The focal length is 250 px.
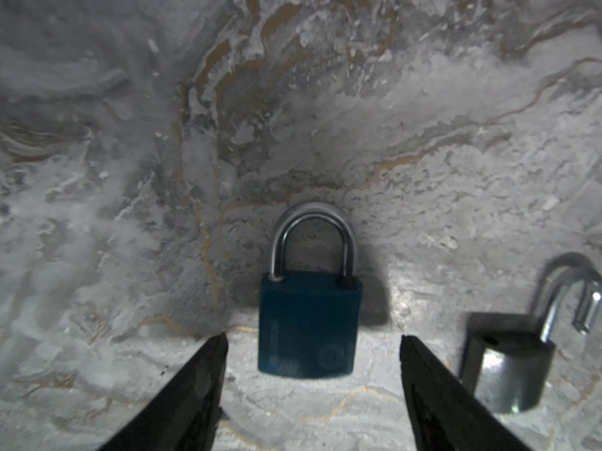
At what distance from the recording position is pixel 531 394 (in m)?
0.10

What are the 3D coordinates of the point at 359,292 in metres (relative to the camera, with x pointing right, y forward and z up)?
(0.021, 0.089, -0.022)

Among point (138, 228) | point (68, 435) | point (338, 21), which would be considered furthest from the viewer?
point (68, 435)

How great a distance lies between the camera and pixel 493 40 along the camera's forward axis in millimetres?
77

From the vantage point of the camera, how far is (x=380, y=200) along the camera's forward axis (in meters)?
0.09

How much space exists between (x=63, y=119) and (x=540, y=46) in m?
0.16

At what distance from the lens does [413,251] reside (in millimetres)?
97

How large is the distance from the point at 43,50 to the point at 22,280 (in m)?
0.08

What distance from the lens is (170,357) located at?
0.370 ft

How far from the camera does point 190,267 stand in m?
0.10

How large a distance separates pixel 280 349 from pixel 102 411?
92mm

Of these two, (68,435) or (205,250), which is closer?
(205,250)

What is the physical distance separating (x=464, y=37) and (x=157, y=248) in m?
0.13

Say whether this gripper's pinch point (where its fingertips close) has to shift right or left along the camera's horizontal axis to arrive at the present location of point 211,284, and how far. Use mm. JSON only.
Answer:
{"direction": "left", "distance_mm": 40}

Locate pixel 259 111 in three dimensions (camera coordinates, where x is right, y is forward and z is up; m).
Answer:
(-0.014, 0.085, 0.036)

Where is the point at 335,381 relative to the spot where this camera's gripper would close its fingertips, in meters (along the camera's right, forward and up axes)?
(0.011, 0.018, -0.019)

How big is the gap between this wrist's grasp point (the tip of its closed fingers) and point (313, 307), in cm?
2.1

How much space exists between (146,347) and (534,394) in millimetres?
160

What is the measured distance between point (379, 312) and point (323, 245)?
0.120 feet

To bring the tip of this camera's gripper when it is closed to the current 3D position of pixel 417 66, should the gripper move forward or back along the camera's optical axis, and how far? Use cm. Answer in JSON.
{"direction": "back", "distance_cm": 1.7}

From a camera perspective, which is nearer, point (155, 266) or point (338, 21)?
point (338, 21)

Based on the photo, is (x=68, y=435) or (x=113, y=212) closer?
(x=113, y=212)

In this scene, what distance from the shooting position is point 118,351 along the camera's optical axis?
0.11 metres

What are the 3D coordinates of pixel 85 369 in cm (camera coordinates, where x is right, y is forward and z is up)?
(-9.0, 11.5, -5.7)

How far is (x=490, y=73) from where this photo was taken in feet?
0.26

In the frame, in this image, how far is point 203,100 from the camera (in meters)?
0.09

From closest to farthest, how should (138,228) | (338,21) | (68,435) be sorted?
(338,21)
(138,228)
(68,435)
